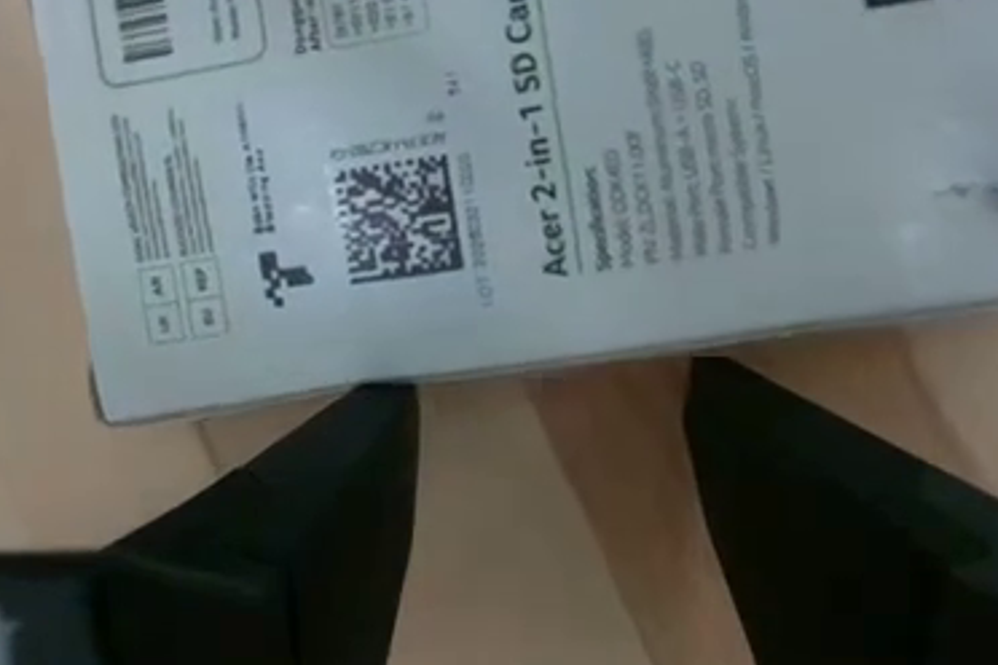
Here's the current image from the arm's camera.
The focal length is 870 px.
Locate the flat white printed packet with one point.

column 556, row 52

